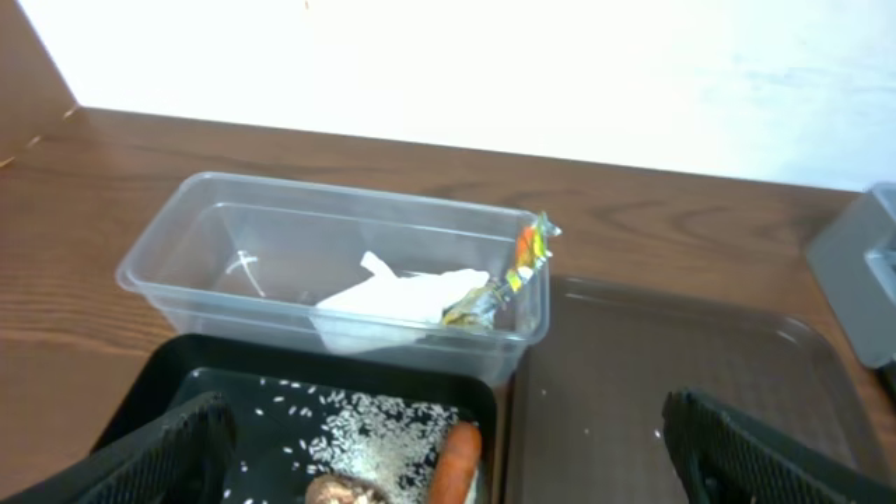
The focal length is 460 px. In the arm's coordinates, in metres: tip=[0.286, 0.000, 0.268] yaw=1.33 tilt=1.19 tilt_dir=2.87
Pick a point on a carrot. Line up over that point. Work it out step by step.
Carrot: pixel (462, 448)
Spot straight below the gripper: below the image
Offset right in the image ≈ 0.031 m
Offset up in the image ≈ 0.075 m
Image right, in the arm's axes = (cos(yaw), sin(yaw)) = (cos(1.33), sin(1.33)) = (0.238, 0.971)
Image up, in the arm's axes = (-sin(yaw), cos(yaw)) = (-0.971, 0.238)
Move = offset right × image right + offset up × image up = 0.031 × (0.238, 0.971) + 0.075 × (-0.971, 0.238) = (-0.065, 0.048) m
Goal = tip + move = (0.286, 0.000) + (-0.065, 0.048) = (0.221, 0.048) m
Length of the move = √((-0.065)² + 0.048²) = 0.081 m
Lined up before the move (within 0.02 m)? 0.081 ≥ 0.02, so no
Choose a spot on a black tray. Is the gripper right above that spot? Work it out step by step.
Black tray: pixel (198, 364)
Spot straight below the gripper: below the image
Offset right in the image ≈ -0.188 m
Offset up in the image ≈ 0.144 m
Image right, in the arm's axes = (cos(yaw), sin(yaw)) = (cos(1.33), sin(1.33)) = (0.238, 0.971)
Image up, in the arm's axes = (-sin(yaw), cos(yaw)) = (-0.971, 0.238)
Move = offset right × image right + offset up × image up = -0.188 × (0.238, 0.971) + 0.144 × (-0.971, 0.238) = (-0.185, -0.148) m
Goal = tip + move = (0.286, 0.000) + (-0.185, -0.148) = (0.101, -0.148) m
Length of the move = √((-0.185)² + (-0.148)²) = 0.237 m
Lined up (within 0.02 m)? 0.237 ≥ 0.02, so no
